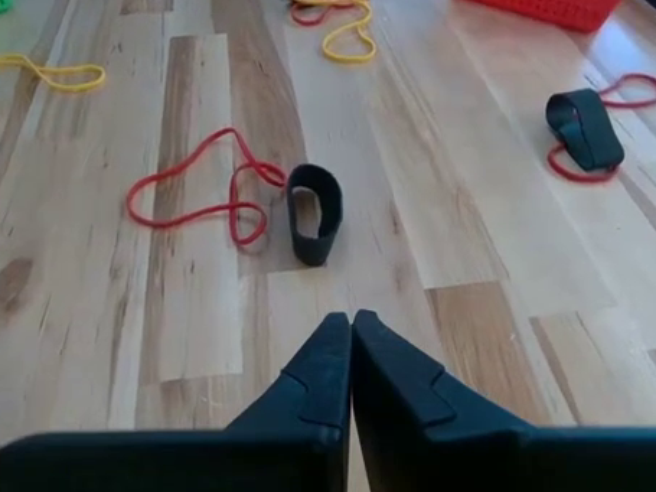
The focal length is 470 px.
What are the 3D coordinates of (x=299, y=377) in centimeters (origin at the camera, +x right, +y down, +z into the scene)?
(-0.4, 2.0, 7.0)

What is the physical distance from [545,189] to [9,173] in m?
0.308

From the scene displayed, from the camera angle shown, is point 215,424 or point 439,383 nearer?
point 439,383

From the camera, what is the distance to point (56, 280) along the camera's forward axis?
220mm

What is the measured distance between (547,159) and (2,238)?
1.013 feet

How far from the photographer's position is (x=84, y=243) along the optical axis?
0.234 m

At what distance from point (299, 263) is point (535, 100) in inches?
8.26

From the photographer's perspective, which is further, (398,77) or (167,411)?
(398,77)

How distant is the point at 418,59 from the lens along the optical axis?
1.143 ft

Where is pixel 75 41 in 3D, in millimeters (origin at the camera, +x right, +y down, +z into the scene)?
(-194, -157, 350)

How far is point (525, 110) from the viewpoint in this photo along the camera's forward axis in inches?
12.43

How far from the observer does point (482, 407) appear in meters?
0.063

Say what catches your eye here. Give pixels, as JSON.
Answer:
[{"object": "red band", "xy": [193, 201]}, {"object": "black band", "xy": [313, 209]}]

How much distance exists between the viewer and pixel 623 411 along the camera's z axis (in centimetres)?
19.3

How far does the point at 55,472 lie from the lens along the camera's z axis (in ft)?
0.108

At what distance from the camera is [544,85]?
1.095 feet

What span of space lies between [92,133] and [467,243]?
233 mm

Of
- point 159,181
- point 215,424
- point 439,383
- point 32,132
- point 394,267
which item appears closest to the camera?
point 439,383
